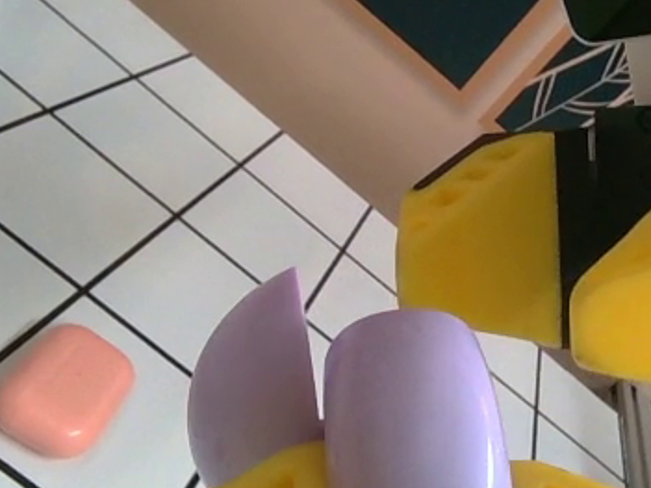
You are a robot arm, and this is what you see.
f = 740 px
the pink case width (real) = 4cm.
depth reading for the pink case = 29cm.
